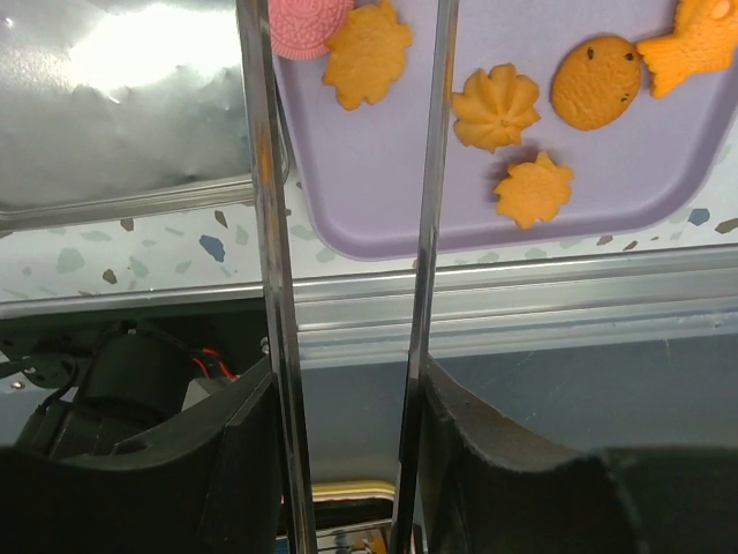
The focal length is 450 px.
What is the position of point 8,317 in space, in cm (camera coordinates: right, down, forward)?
(-24.8, 2.5, 29.9)

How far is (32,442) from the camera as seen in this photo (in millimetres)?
210

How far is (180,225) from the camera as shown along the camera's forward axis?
0.26 metres

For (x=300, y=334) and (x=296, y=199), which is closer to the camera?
(x=296, y=199)

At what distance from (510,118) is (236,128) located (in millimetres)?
134

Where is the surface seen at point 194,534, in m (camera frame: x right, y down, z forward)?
(-0.025, 0.034, 0.060)

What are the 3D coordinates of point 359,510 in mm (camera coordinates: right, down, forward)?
(-18, 247, 480)

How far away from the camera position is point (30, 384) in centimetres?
34.5

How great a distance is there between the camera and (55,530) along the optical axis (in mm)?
38

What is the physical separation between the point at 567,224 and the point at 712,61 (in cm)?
10.2

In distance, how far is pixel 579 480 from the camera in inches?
1.45

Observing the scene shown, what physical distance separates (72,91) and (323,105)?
0.12 metres

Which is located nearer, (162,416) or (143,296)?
(162,416)

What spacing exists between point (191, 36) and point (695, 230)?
310 mm

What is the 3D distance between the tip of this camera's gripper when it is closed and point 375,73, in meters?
0.12

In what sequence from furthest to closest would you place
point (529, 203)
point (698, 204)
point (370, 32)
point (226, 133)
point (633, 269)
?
1. point (633, 269)
2. point (698, 204)
3. point (529, 203)
4. point (226, 133)
5. point (370, 32)

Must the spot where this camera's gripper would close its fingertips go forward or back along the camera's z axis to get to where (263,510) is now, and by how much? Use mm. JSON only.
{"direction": "back", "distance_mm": 49}

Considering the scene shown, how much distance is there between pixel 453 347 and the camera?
13.66 inches

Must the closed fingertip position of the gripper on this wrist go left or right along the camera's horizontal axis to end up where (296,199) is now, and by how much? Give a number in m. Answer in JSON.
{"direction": "left", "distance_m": 0.037}

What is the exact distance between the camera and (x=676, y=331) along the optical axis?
0.35 metres

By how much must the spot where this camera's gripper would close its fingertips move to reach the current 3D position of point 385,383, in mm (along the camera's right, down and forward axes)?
(16, 61, 224)

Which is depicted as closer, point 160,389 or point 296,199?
point 296,199

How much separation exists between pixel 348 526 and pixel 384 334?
26.9 centimetres

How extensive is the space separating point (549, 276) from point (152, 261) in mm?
258

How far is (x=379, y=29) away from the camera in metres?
0.18

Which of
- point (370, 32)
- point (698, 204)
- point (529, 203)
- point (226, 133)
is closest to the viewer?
point (370, 32)

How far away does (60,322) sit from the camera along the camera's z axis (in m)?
0.30
